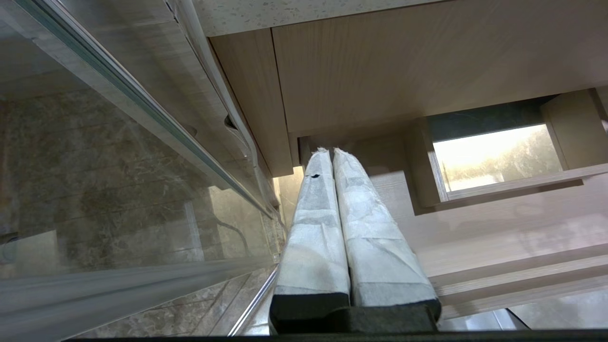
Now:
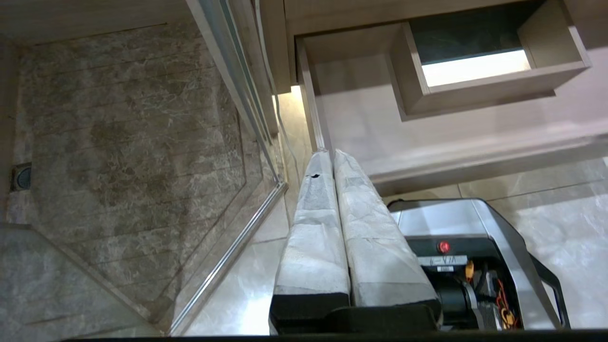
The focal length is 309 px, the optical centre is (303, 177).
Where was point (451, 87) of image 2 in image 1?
[472, 194]
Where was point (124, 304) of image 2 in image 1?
out of view
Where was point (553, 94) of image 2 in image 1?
[580, 183]
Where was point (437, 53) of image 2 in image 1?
[453, 129]
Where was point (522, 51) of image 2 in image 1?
[545, 128]
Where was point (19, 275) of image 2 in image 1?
out of view
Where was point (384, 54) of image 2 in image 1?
[396, 137]
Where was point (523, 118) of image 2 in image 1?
[547, 210]
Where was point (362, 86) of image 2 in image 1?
[371, 174]
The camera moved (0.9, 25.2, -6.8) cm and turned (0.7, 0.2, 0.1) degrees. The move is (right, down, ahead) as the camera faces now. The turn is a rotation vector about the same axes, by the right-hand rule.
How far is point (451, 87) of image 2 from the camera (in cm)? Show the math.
In image 1: (472, 194)
Lens distortion: small
With the camera's turn undone = (472, 194) rotated by (-0.7, -0.2, -0.1) degrees = (471, 197)
Parallax in y = 197 − 87 = 110 px
Pixels from centre = 197 − 177 = 20 px
Depth = (focal length × move down − pixels from centre × move ahead) / parallax = (309 × 25.2 − 20 × (-6.8)) / 110 = (7786.8 − (-136)) / 110 = 7922.8 / 110 = 72.0 cm
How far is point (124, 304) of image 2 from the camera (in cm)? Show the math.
In image 1: out of view, so can't triangulate
Estimated depth ≈ 95.4 cm
